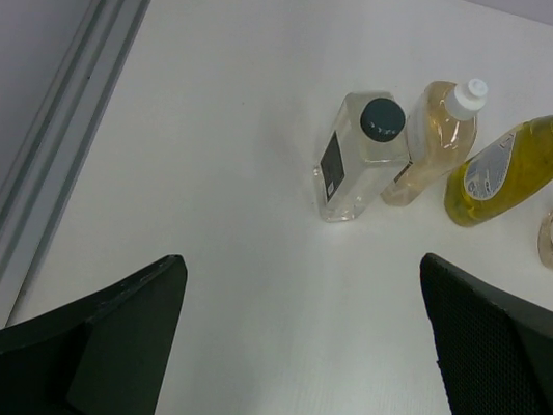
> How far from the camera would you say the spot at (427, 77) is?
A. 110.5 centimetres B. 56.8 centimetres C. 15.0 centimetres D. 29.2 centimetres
B
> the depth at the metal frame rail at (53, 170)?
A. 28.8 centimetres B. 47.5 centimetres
B
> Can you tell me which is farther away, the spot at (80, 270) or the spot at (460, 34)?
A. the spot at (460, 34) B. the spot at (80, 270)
A
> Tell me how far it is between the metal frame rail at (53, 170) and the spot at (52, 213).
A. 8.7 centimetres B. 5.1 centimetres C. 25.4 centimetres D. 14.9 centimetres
B
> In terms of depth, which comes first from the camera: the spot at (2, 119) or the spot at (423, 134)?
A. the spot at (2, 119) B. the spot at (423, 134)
B
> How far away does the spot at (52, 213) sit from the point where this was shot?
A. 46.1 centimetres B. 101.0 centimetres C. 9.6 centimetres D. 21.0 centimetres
A
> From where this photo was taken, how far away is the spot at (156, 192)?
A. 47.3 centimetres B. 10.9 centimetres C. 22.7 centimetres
A
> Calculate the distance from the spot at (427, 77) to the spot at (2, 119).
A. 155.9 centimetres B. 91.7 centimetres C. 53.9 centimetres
C
